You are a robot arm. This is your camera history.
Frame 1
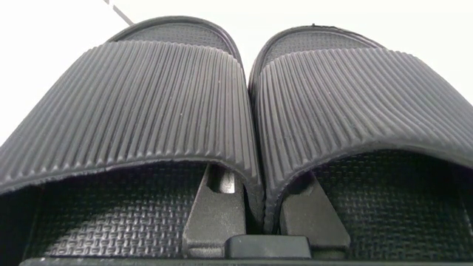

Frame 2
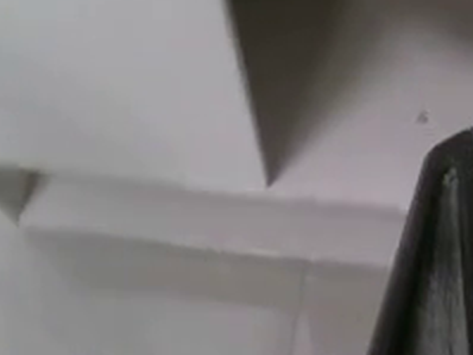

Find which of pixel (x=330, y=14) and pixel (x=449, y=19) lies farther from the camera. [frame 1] Pixel (x=330, y=14) is the farther one.
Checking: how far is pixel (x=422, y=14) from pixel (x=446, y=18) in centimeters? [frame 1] About 2.7 centimeters.
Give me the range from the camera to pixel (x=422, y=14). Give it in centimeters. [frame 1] Approximately 32.0 centimeters.
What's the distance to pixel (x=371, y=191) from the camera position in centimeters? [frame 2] Approximately 63.3 centimeters.
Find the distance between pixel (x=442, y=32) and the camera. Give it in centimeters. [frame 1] Roughly 31.5 centimeters.
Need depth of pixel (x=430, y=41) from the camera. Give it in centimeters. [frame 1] It's about 32.9 centimeters away.
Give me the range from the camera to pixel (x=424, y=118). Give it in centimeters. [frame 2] It's about 64.5 centimeters away.
